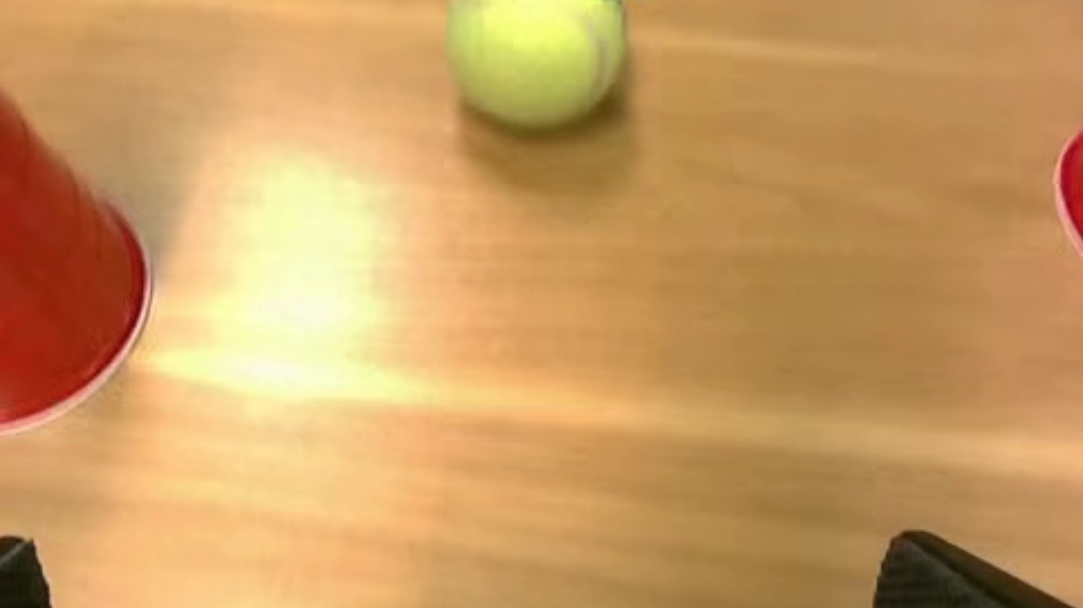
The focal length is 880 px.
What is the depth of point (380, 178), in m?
0.32
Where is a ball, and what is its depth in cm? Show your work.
Pixel: (539, 12)
Endpoints: (449, 32), (624, 32)
Apparent size = 624 − 449 = 175 px
Actual size ≈ 5.9 cm
Distance from the camera = focal length × actual size / apparent size = 880 × 5.9 / 175 = 29.7 cm
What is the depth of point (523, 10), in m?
0.28
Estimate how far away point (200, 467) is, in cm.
26.6
